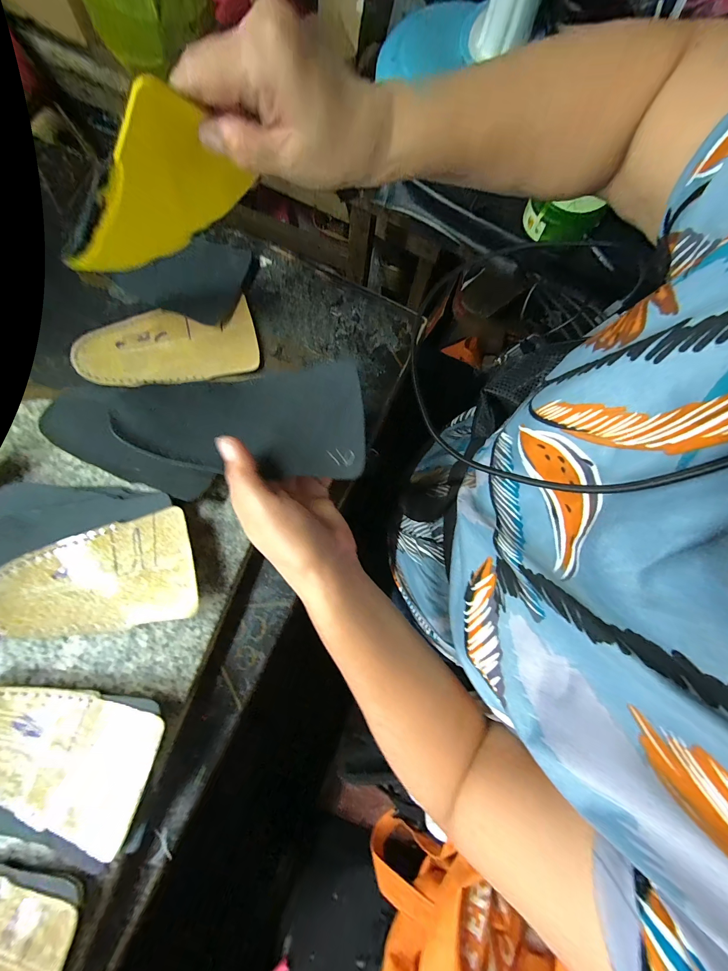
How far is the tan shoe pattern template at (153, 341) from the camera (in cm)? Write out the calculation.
Endpoints: (71, 364), (256, 333)
True size: about 18.2 cm
Apparent size = sqrt((256 - 71)^2 + (364 - 333)^2) = 188 px
Focal length: about 320 px
Distance from the camera = focal length * true size / apparent size = 320 * 18.2 / 188 = 31.0 cm
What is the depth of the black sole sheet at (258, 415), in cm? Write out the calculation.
Endpoints: (113, 428), (364, 416)
True size: about 18.1 cm
Apparent size = sqrt((364 - 113)^2 + (428 - 416)^2) = 251 px
Distance from the camera = focal length * true size / apparent size = 320 * 18.1 / 251 = 23.1 cm
